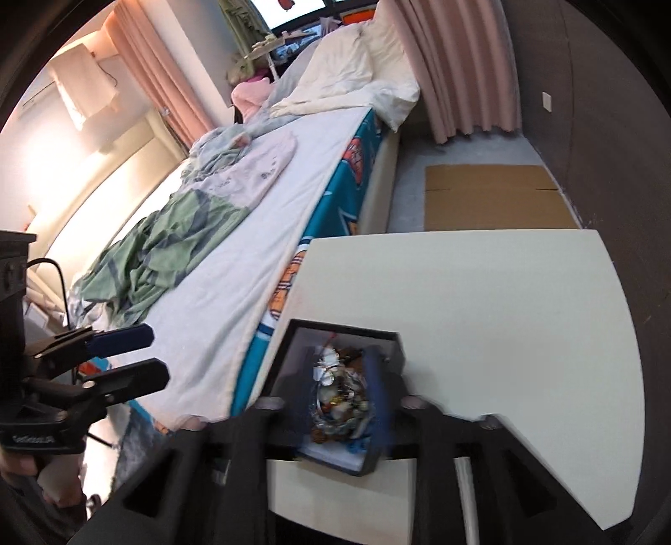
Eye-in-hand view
Query: Give me the direct distance from point (526, 189) to point (555, 336). In centimetres, please. Just the number.
Result: 107
Query: From the camera, how far is point (349, 352)? In centimetres, please. Just the number.
Result: 24
Query: How far is point (451, 229) from where the picture was taken? In centimetres, please. Just the number.
Result: 91
Query: How far is point (405, 213) from me, looking through this camera? In centimetres, please. Just the number.
Result: 105
Query: Say which is more distant from the camera: point (526, 189) or point (555, 336).
Result: point (526, 189)
Query: Which one is less deep in the scene, point (314, 91) or point (234, 377)?
Result: point (234, 377)
